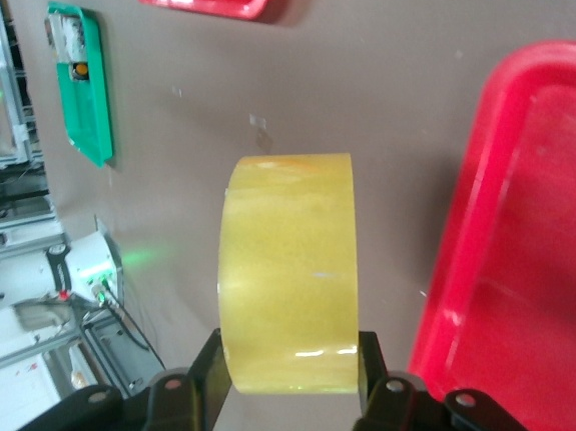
toward the yellow tape at (288,296), the camera-relative depth direction for the plain red rectangular tray at (531,323): closer
direction to move the plain red rectangular tray at (531,323) to reach the yellow tape at (288,296), left or right: left
